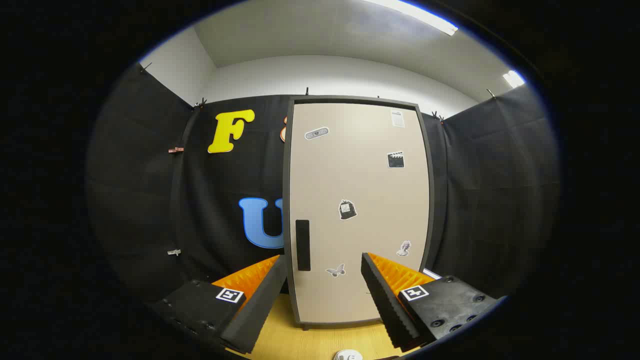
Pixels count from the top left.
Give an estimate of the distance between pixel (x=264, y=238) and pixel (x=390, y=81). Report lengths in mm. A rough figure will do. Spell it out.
One thousand five hundred seventy-three millimetres
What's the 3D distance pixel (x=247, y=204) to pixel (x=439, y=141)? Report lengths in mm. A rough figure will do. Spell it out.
One thousand three hundred fifty-two millimetres
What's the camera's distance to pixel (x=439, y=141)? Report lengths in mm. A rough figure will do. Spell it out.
Nine hundred sixty millimetres
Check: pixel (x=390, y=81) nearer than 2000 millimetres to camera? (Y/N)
Y
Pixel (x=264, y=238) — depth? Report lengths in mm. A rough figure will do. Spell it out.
Seven hundred thirty-four millimetres
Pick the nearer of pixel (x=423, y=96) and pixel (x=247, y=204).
Pixel (x=247, y=204)
